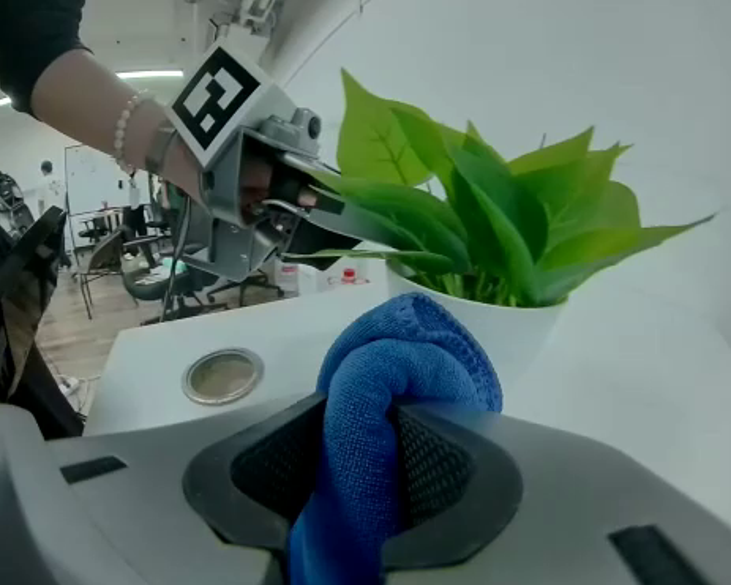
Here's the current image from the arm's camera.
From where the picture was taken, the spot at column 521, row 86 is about 48.5 cm away.
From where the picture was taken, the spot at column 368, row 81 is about 103.6 cm away.
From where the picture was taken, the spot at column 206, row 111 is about 9.9 cm away.
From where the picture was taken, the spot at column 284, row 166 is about 13.3 cm away.
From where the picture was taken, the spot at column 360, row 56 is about 102.6 cm away.
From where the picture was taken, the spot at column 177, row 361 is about 19.1 cm away.
